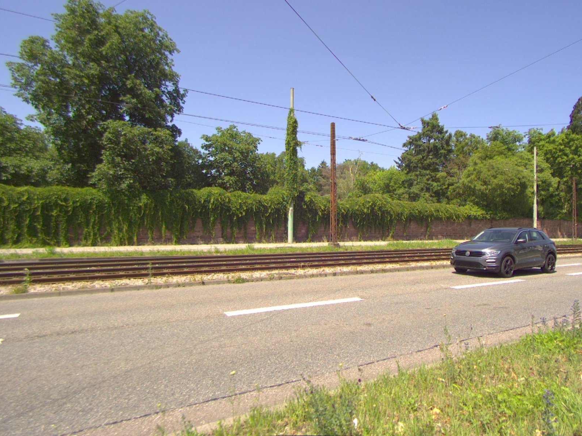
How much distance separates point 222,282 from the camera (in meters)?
9.19

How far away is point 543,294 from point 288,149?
751 inches

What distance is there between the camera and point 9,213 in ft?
58.0

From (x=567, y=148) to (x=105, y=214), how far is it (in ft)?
166

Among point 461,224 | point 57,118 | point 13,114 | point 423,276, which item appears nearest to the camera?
point 423,276

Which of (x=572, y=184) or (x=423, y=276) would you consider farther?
(x=572, y=184)

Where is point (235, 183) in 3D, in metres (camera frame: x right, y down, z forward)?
(-4.29, -2.59, 28.29)

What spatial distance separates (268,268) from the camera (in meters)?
12.0

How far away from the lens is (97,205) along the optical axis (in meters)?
19.5

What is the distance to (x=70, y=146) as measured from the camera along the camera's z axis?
22177mm

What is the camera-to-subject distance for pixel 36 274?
34.4 ft

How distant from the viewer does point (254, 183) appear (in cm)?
2865

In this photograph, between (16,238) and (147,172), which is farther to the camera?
(147,172)

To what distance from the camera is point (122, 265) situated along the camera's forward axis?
37.6ft

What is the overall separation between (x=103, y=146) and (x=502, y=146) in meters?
62.3

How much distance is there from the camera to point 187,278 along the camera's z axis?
9299mm

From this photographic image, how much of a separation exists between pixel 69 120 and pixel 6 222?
22.8 ft

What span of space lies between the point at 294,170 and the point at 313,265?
12.6m

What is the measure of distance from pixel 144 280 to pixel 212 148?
1877 cm

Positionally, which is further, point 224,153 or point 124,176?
point 224,153

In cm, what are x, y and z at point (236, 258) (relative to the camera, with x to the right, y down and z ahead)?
(-223, 159, 1478)

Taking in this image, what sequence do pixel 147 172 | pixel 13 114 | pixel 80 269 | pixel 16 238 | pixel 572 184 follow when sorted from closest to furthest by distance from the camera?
pixel 80 269, pixel 16 238, pixel 147 172, pixel 13 114, pixel 572 184

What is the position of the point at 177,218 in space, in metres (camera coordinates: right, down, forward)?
(-6.67, 0.02, 21.46)
